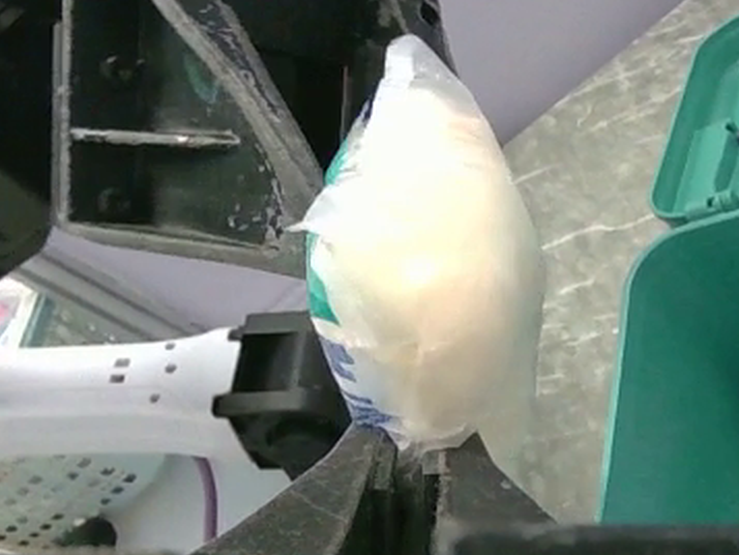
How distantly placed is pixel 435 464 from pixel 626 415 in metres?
0.194

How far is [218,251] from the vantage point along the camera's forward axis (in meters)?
0.172

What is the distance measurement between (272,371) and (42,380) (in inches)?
5.08

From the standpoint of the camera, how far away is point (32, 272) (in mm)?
748

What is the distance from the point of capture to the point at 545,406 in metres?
0.477

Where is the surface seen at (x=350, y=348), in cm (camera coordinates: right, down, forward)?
(-0.3, 1.2, 13.9)

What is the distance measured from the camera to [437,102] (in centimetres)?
15.6

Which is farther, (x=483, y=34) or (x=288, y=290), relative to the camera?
(x=288, y=290)

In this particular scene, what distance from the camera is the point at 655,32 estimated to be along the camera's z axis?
0.595 metres

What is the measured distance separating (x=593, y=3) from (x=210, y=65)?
50.9cm

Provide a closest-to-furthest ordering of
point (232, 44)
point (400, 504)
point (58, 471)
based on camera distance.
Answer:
point (400, 504) → point (232, 44) → point (58, 471)

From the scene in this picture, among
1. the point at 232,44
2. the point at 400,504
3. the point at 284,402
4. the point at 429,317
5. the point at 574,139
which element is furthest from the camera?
the point at 574,139

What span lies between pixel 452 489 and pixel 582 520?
35.0 centimetres

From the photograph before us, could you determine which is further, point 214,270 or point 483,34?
point 214,270

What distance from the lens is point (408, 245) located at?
138 millimetres

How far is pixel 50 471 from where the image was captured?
75.7 cm

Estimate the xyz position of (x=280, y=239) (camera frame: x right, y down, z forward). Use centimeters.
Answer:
(-1.7, -0.7, 15.9)

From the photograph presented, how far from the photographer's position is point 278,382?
428 millimetres

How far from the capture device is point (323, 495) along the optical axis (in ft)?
0.312

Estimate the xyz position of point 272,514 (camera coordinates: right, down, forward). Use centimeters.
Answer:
(-1.1, 2.6, 9.0)

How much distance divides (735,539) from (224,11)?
16.4 centimetres

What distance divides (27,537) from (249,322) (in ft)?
1.685

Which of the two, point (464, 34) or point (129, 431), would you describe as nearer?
point (129, 431)
